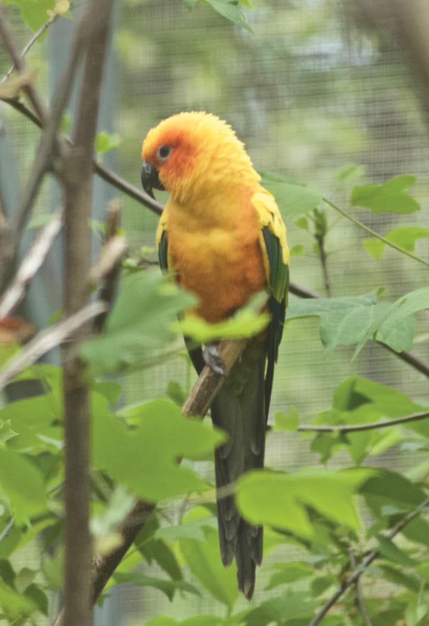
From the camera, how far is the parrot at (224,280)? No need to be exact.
around 606 mm

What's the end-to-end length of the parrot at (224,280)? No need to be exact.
around 280 mm

